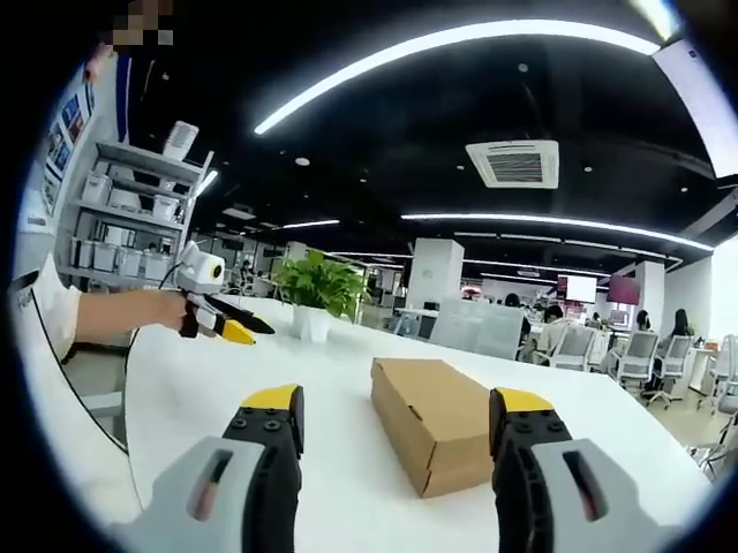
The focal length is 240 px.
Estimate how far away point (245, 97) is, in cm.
170.8
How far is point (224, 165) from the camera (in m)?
3.09
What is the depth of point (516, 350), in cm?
96.9
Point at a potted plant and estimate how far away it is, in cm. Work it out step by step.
Position in the image: (321, 297)
Endpoints: (293, 304), (363, 279)
Size in pixels = √((363 − 293)² + (304 − 279)²) = 74 px
True size ≈ 27.2 cm
Depth = focal length × true size / size in pixels = 240 × 27.2 / 74 = 88.2 cm
